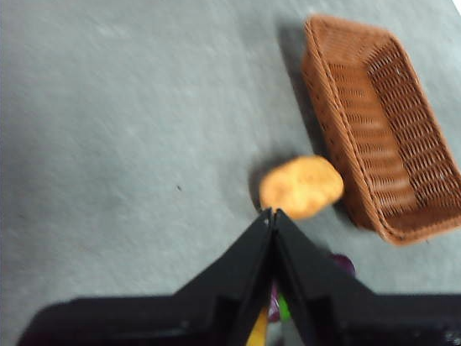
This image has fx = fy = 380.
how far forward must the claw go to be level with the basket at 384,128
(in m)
Approx. 0.400 meters
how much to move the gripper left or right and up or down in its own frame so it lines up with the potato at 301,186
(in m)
0.027 meters to the right / 0.087 meters down
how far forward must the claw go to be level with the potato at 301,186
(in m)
Approx. 0.199 meters
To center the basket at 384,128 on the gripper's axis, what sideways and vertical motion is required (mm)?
158 millimeters to the right / 96 millimeters down
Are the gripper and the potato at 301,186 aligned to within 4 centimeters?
No
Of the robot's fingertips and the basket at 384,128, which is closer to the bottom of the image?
The robot's fingertips
